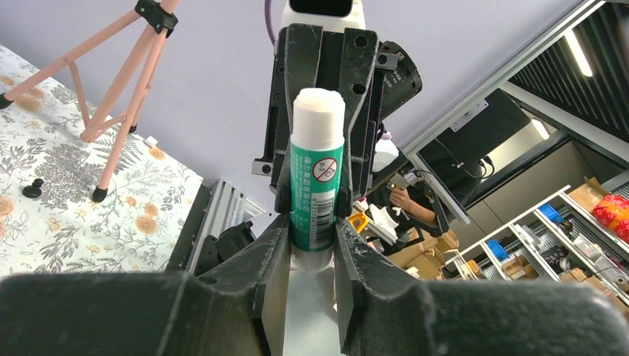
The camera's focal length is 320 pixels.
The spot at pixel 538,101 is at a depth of 447 centimetres.
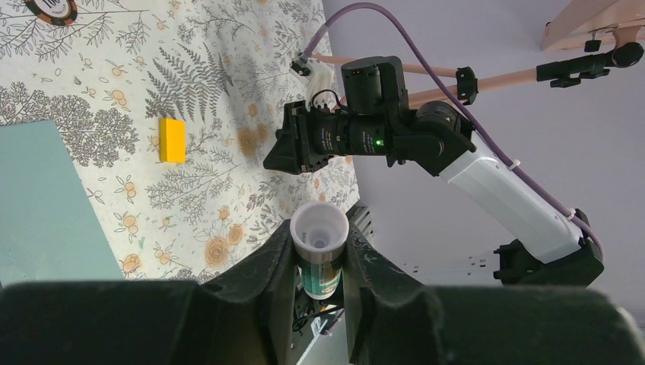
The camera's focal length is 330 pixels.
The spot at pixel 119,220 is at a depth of 33 centimetres.
